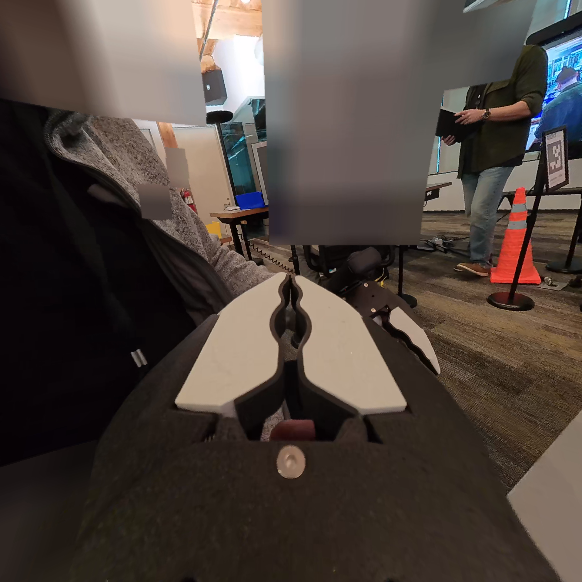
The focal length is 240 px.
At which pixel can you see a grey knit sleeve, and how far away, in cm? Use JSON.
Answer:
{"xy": [195, 239], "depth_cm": 32.9}

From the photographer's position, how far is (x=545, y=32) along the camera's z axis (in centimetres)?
228.0

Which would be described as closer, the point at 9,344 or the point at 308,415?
the point at 308,415

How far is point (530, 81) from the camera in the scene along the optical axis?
1.652m

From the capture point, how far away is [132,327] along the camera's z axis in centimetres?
27.8

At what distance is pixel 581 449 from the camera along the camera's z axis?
146mm

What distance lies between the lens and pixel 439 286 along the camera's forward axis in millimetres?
2113

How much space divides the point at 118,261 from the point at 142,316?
67mm

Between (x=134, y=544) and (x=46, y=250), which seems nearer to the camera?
(x=134, y=544)

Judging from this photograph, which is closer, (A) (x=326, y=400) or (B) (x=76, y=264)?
(A) (x=326, y=400)

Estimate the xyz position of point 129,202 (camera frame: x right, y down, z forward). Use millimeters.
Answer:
(-176, -97, 267)

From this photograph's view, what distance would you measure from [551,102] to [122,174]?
3914mm

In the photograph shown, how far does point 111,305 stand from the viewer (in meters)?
0.261

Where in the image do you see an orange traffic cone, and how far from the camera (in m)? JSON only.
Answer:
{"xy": [515, 242], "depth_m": 1.881}

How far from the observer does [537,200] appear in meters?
1.412

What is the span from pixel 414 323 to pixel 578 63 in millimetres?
3779

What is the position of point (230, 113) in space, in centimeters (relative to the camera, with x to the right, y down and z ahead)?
(-72.2, -211.9, 291.5)

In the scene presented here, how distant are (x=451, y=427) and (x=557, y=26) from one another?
13.136ft

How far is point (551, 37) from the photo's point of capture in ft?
7.444
